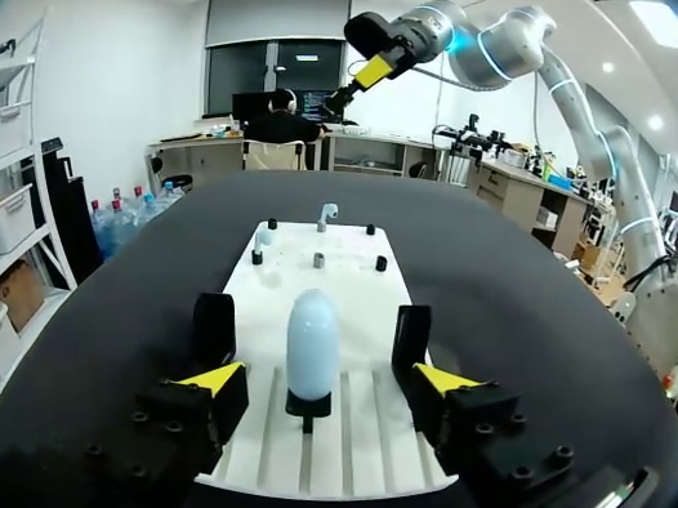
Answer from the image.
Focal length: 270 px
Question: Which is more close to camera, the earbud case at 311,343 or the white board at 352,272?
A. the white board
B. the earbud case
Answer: B

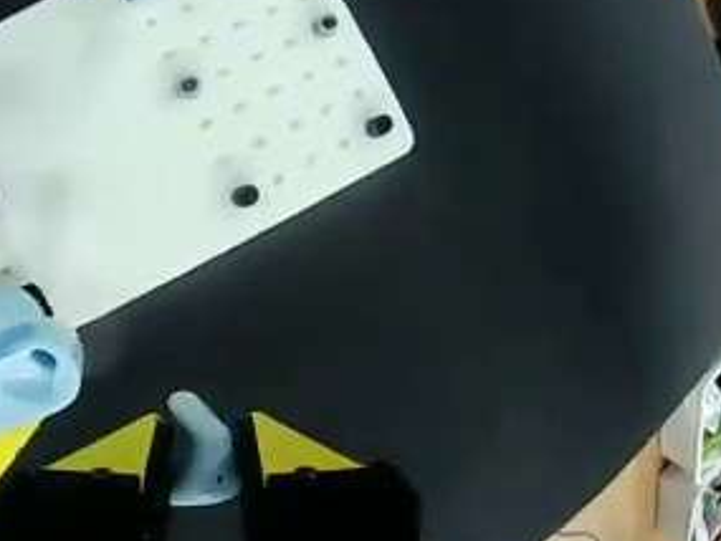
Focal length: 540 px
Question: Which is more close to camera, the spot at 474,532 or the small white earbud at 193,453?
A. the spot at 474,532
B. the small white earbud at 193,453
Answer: B

